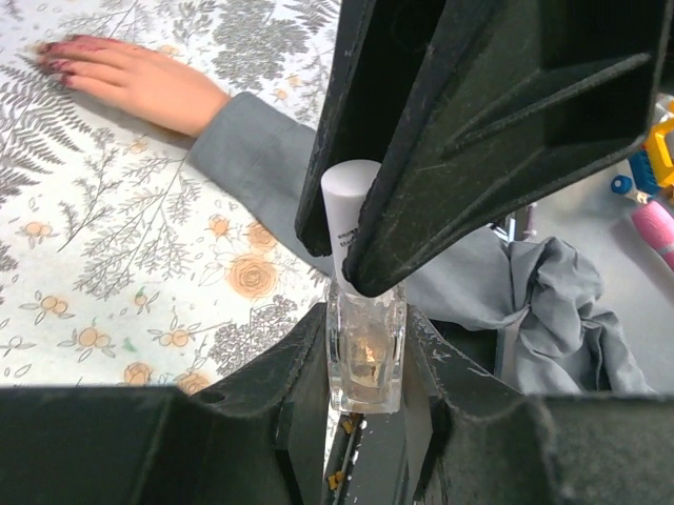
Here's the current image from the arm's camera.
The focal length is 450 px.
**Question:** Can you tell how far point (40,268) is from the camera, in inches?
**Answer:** Depth: 13.5 in.

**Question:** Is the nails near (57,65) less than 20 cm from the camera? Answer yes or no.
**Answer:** no

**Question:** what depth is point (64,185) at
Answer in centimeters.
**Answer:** Looks like 37.5 cm.

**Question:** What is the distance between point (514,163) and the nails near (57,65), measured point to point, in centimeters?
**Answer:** I'd say 43.2 cm.

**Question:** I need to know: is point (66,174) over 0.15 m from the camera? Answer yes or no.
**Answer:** yes

